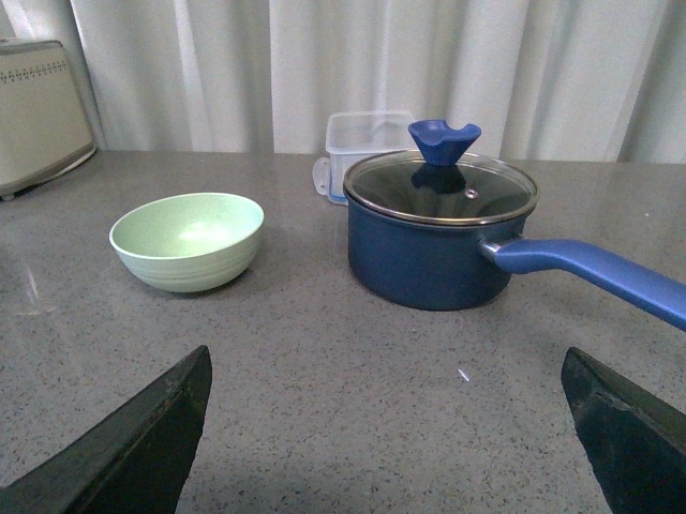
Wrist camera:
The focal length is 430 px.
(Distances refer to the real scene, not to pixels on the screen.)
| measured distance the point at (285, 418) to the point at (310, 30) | 591 mm |
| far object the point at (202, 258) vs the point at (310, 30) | The point at (310, 30) |
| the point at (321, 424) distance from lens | 268 mm |
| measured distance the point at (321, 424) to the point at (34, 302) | 290 mm |
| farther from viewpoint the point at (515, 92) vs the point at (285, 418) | The point at (515, 92) |
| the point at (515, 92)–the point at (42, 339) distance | 715 mm |
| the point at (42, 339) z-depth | 335 mm |
